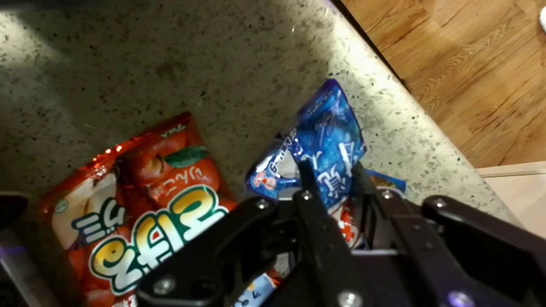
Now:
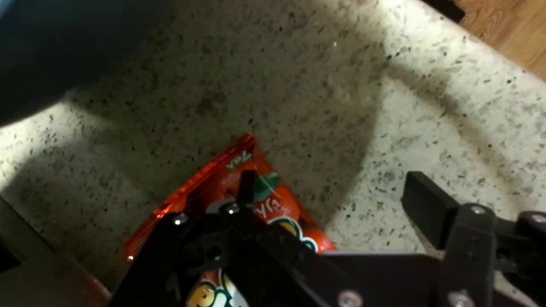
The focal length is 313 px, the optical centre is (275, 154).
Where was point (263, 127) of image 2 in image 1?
[213, 102]
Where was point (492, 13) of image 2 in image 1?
[432, 101]
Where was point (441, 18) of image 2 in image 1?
[375, 57]
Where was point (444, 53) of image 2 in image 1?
[372, 84]
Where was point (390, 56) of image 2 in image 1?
[331, 74]
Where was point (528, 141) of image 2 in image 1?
[418, 167]
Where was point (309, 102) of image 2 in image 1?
[258, 91]
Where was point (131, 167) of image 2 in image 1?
[75, 105]
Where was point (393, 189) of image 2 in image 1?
hidden
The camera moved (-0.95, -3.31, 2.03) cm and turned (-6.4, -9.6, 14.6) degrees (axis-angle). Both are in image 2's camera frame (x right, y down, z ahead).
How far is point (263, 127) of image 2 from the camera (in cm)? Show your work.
Same point in image 1: (213, 102)
Lens distortion: small
With the camera's turn undone = (213, 102) rotated by (6.4, 9.6, -14.6) degrees = (249, 78)
Shift in y = 78 - 127 = -49 px
Pixels from centre = 78 - 154 = -76 px
Depth = (focal length · move down - pixels from centre · move ahead) / shift = (313 · (-3.31) - (-76) · 2.03) / (-49) = (-1036.03 - (-154.28)) / (-49) = -881.75 / (-49) = 18.0 cm
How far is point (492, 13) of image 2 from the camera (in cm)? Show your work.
Same point in image 1: (432, 101)
Lens distortion: small
With the camera's turn undone = (432, 101) rotated by (6.4, 9.6, -14.6) degrees = (484, 6)
Shift in x = 484 - 492 = -8 px, too small to triangulate
Depth ≈ 93.1 cm
